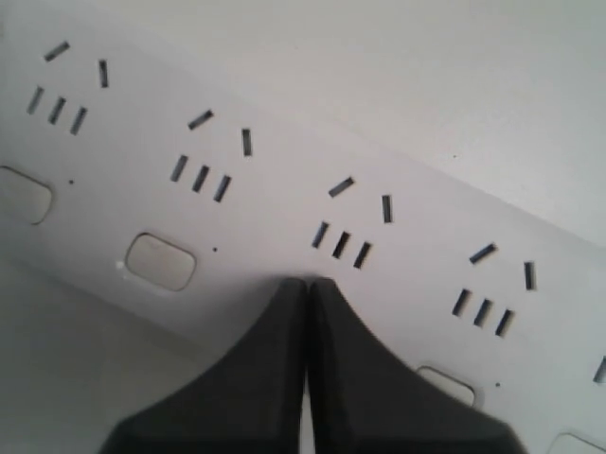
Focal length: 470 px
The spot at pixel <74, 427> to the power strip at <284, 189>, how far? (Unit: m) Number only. 0.092
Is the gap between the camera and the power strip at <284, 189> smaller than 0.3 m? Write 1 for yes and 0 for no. 1
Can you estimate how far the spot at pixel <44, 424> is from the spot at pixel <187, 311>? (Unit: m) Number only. 0.055
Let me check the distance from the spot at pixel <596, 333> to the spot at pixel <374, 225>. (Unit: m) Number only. 0.067
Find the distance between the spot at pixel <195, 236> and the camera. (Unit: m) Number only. 0.127
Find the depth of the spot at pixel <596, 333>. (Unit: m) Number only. 0.128
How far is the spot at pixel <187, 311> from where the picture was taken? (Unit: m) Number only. 0.128
